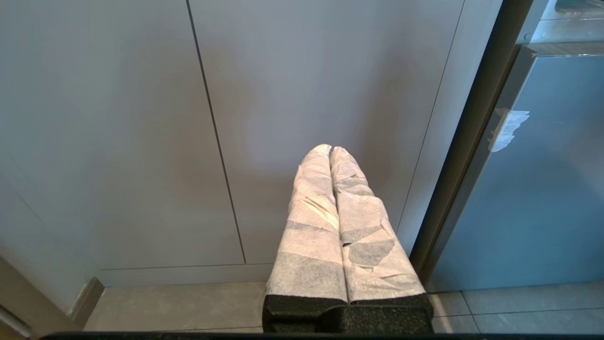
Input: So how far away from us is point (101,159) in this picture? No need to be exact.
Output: 67 cm
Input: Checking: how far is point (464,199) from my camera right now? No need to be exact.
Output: 72 cm
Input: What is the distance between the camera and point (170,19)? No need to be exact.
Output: 50 cm
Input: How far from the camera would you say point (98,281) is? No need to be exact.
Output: 99 cm
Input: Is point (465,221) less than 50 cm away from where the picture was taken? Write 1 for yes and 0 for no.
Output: 0
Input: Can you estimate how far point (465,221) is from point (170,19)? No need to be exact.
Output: 77 cm
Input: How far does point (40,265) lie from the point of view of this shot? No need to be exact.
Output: 78 cm
